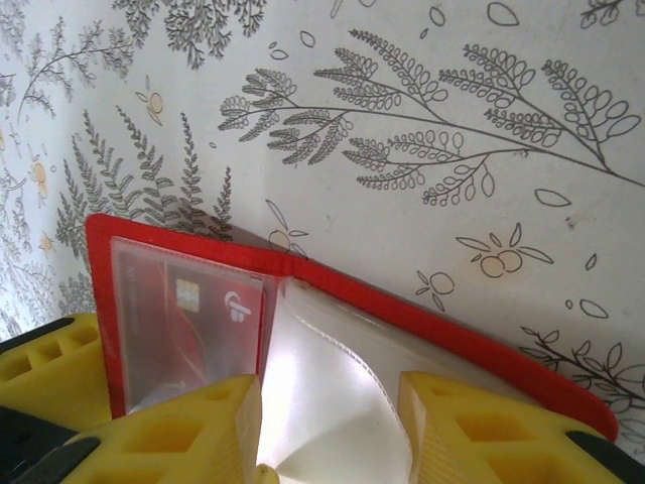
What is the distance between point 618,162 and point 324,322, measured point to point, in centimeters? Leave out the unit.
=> 7.4
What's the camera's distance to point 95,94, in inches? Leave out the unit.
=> 6.6
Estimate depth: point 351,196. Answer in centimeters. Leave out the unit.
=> 10.5
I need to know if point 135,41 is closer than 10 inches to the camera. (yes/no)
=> Yes
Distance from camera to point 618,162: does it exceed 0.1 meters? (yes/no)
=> No
